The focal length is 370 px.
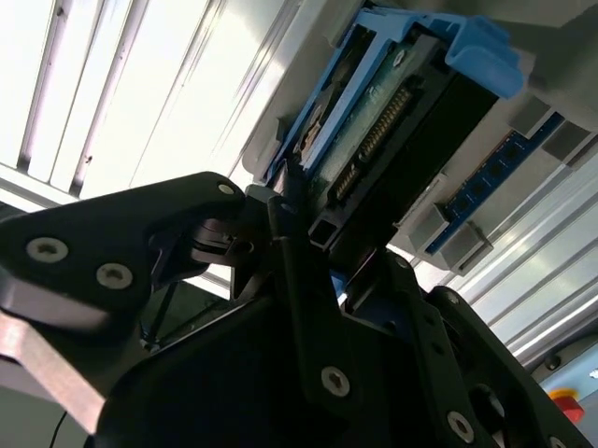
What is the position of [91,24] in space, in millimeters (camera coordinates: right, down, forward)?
(-131, -126, 233)

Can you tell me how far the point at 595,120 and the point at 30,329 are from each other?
0.159 meters

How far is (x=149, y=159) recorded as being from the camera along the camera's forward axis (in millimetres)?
282

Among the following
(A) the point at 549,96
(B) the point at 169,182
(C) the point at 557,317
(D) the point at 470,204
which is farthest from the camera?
(C) the point at 557,317

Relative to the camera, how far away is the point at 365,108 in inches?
4.91

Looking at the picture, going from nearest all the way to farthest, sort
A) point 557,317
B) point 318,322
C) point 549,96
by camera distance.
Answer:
point 318,322, point 549,96, point 557,317

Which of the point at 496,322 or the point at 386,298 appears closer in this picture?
the point at 386,298

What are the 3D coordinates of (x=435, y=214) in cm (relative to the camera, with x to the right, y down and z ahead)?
(10.7, -0.6, 28.7)

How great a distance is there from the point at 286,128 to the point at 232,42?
65 mm

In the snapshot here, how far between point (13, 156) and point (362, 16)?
10.73 inches

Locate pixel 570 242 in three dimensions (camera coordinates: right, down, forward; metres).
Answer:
(0.241, 0.018, 0.323)

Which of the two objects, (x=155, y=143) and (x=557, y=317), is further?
(x=557, y=317)

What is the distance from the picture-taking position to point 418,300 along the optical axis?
3.97 inches

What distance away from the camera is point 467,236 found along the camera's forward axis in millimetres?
298

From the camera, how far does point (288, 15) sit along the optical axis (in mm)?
230

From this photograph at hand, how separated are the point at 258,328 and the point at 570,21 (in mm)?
136

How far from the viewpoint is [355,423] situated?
2.58 inches

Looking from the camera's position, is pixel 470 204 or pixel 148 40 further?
pixel 470 204

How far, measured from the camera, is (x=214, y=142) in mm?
275

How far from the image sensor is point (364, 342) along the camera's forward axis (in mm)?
86

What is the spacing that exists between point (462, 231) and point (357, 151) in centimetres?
22.4

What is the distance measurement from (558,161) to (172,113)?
286 millimetres

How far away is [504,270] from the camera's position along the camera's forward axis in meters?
0.340
